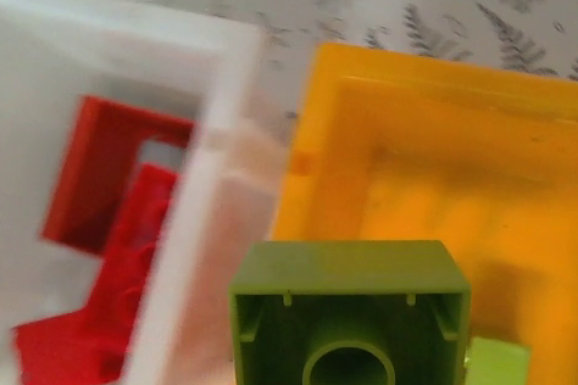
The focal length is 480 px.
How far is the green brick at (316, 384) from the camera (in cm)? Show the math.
Real size ≈ 2.7 cm
Edge pixels: (238, 384), (462, 384)
Size in the image = 462 − 238 = 224 px
Depth = focal length × real size / size in the image = 480 × 2.7 / 224 = 5.8 cm
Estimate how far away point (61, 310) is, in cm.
22.8
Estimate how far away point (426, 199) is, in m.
0.20
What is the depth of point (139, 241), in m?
0.17
